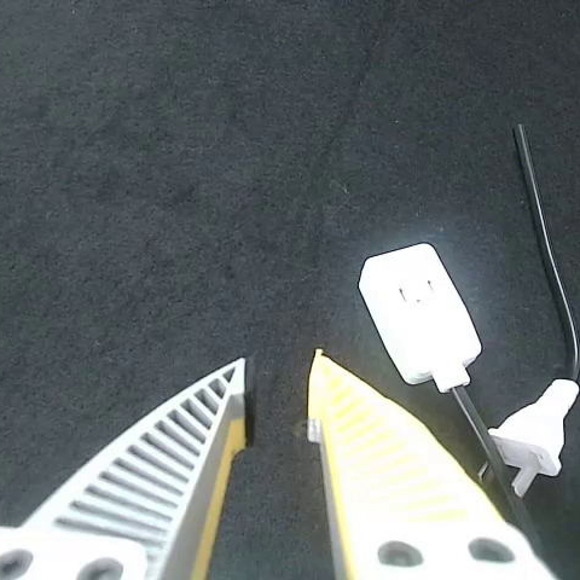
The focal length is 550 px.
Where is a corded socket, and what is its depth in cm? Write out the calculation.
Location: (419, 314)
Edge pixels: (391, 252), (452, 386)
Span in pixels = sqrt((452 - 391)^2 + (386 - 252)^2) = 147 px
Physical span: about 5.5 cm
Depth = focal length * physical span / span in pixels = 550 * 5.5 / 147 = 20.6 cm
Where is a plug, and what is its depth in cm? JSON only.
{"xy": [529, 438], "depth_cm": 18.5}
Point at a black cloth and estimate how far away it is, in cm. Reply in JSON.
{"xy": [154, 187], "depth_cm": 25.2}
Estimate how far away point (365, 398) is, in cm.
11.4
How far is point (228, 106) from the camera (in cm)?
27.6
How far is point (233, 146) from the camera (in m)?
0.264
